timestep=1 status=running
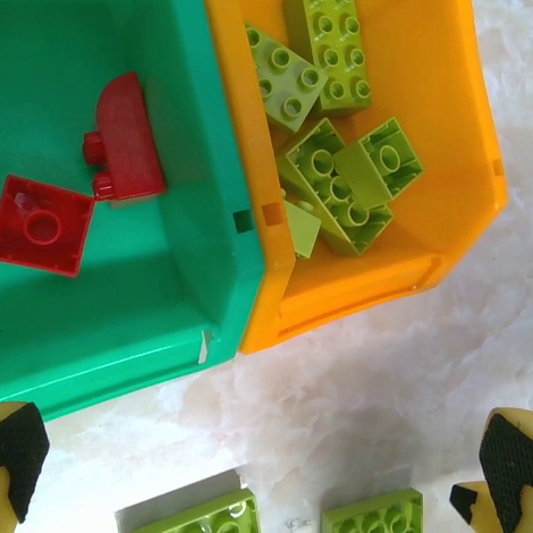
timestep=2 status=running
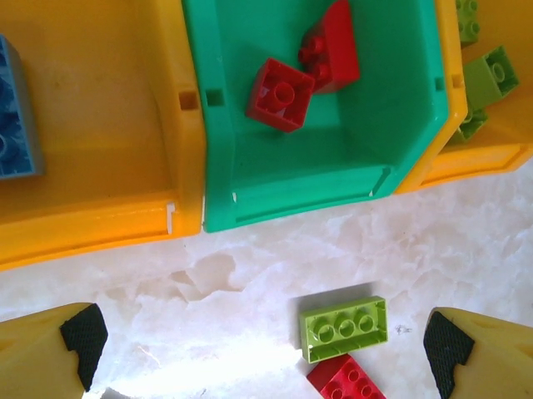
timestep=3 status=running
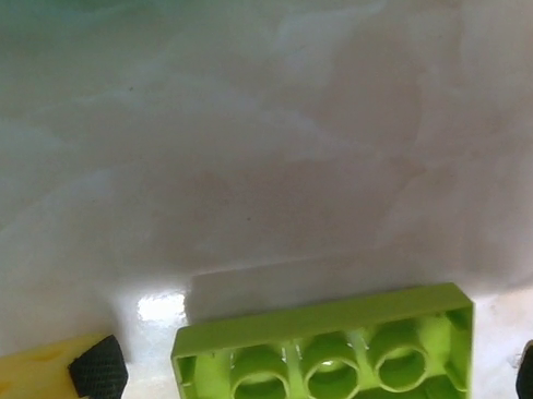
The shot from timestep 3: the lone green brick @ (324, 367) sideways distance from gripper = 0.001 meters right
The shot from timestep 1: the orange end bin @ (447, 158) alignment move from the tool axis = 0.086 meters right, 0.025 meters up
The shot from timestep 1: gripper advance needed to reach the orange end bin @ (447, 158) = 0.138 meters
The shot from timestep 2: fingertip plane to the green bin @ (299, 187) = 0.090 meters
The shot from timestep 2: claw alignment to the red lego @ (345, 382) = 0.055 meters right, 0.131 meters down
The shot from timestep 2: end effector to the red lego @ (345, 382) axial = 0.073 meters
